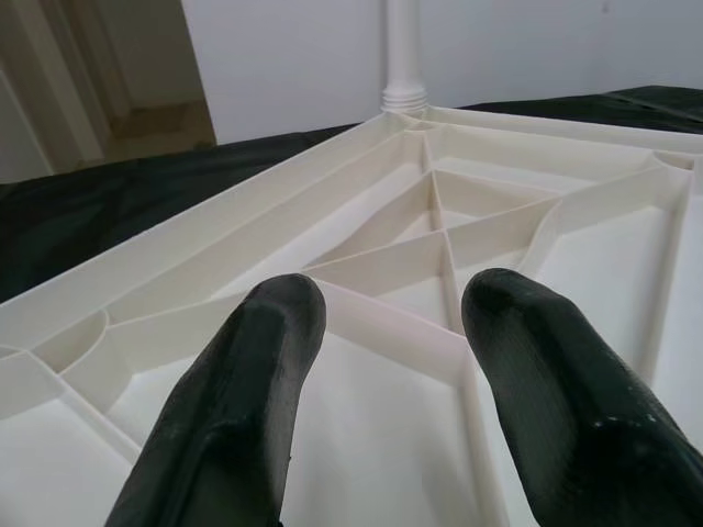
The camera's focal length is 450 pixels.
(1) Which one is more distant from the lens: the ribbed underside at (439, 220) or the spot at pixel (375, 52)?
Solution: The spot at pixel (375, 52).
